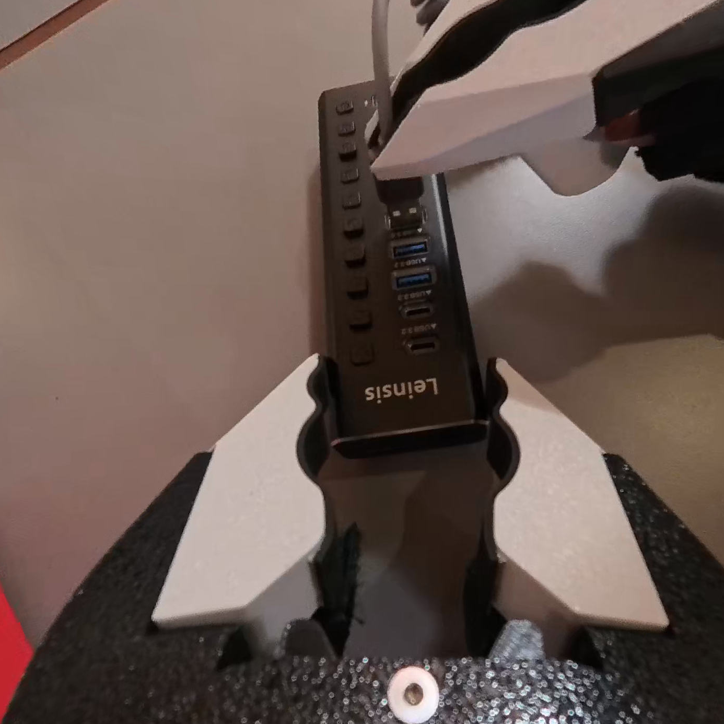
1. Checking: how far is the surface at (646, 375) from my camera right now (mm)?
142 mm
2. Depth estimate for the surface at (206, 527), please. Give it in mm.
75 mm
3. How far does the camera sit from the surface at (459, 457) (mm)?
143 mm
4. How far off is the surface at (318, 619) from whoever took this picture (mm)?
127 mm
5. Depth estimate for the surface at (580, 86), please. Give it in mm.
97 mm
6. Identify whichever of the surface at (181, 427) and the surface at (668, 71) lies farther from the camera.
the surface at (181, 427)
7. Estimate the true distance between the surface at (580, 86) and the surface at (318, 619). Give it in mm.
160 mm
